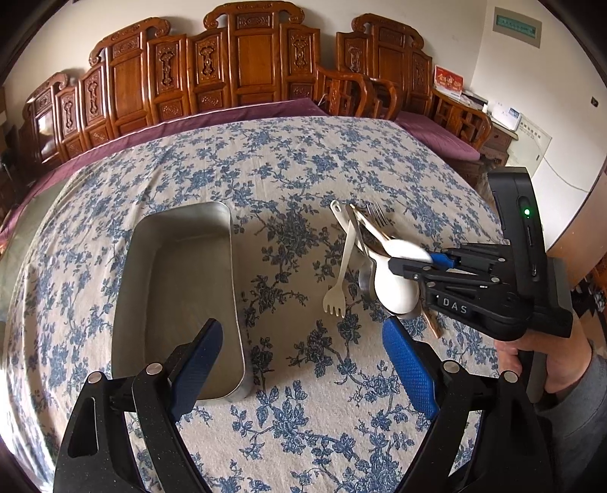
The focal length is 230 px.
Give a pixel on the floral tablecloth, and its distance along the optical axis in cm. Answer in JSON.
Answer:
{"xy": [304, 171], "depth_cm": 39.3}

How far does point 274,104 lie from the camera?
3.210 ft

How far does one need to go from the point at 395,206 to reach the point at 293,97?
1053mm

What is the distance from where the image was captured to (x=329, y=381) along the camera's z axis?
19.2 centimetres

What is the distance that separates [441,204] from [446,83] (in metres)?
1.525

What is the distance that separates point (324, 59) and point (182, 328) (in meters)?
1.395

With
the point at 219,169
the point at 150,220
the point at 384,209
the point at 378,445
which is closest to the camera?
the point at 378,445

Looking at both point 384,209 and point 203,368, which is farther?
point 384,209

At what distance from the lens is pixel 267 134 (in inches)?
19.50

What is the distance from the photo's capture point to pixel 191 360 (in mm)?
78

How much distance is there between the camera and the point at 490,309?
0.362ft

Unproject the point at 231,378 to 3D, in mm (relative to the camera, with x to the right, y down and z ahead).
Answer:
(-66, 111, 187)

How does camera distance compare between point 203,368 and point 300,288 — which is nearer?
point 203,368

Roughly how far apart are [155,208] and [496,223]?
2.122 ft

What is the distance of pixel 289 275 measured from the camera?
10.26 inches

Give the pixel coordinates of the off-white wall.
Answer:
[489,61]

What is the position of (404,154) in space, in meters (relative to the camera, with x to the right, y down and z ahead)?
(0.244, -0.249, 0.485)

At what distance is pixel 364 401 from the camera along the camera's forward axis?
18.0cm

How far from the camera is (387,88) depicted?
0.667m
